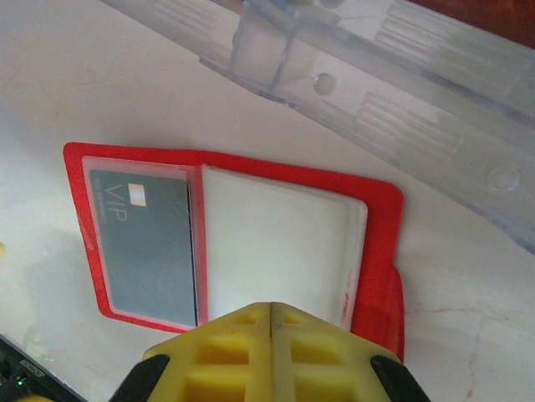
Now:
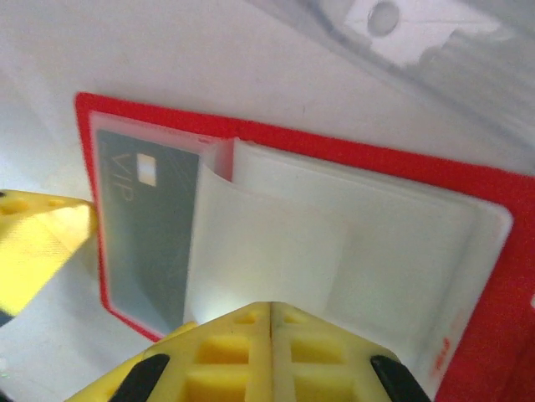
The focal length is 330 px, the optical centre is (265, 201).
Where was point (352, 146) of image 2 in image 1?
[276, 167]
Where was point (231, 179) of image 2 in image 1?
[202, 196]
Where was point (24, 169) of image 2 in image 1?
[57, 189]
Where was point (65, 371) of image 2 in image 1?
[96, 349]
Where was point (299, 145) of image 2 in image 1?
[244, 167]
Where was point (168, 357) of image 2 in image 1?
on the gripper
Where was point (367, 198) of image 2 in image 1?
[289, 201]
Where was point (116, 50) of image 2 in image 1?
[120, 103]
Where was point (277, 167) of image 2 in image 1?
[231, 183]
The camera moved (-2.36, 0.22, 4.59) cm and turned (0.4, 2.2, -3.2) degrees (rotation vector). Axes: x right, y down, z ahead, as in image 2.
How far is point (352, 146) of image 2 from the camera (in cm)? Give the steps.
In image 1: (276, 167)
Lens distortion: small
Corrected for the turn = (276, 167) rotated by (-0.4, -2.2, 3.2) degrees = (265, 170)
Disparity in x = 265 - 352 = -87 px
Pixels from centre = 265 - 265 = 0 px
Depth = (focal length * move right - pixels from centre * move ahead) / disparity = (330 * (-2.36) - 0 * 4.59) / (-87) = (-778.8 - 0) / (-87) = -778.8 / (-87) = 9.0 cm
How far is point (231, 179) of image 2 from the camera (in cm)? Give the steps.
In image 1: (202, 196)
Lens distortion: small
Corrected for the turn = (202, 196) rotated by (-0.4, -2.2, 3.2) degrees = (189, 194)
Disparity in x = 189 - 231 = -42 px
Pixels from centre = 189 - 265 = -76 px
Depth = (focal length * move right - pixels from centre * move ahead) / disparity = (330 * (-2.36) - (-76) * 4.59) / (-42) = (-778.8 - (-348.84)) / (-42) = -429.96 / (-42) = 10.2 cm
